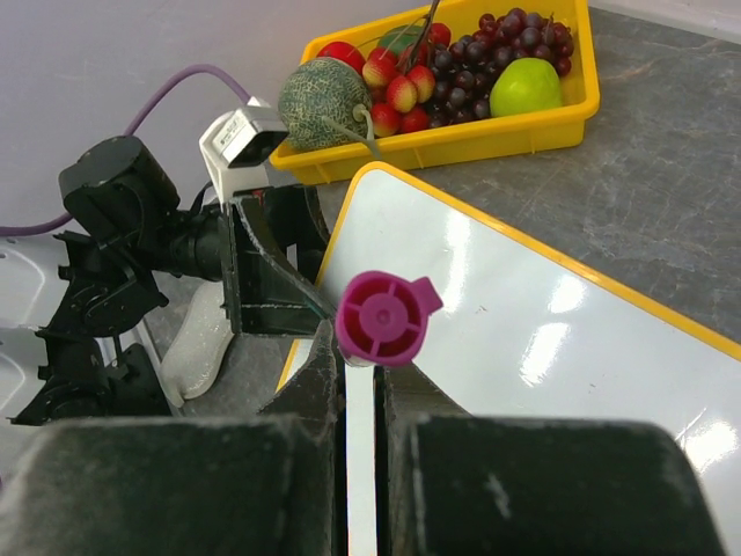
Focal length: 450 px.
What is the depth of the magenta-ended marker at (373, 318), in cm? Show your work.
True size ~ 1.6 cm
Endpoints: (337, 314), (426, 325)
Size in the image = sqrt((426 - 337)**2 + (325 - 314)**2) = 90 px
Depth = focal length * true size / size in the image = 450 * 1.6 / 90 = 8.0 cm
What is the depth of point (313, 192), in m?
0.38
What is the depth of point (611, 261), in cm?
40.8
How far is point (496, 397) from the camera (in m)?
0.26
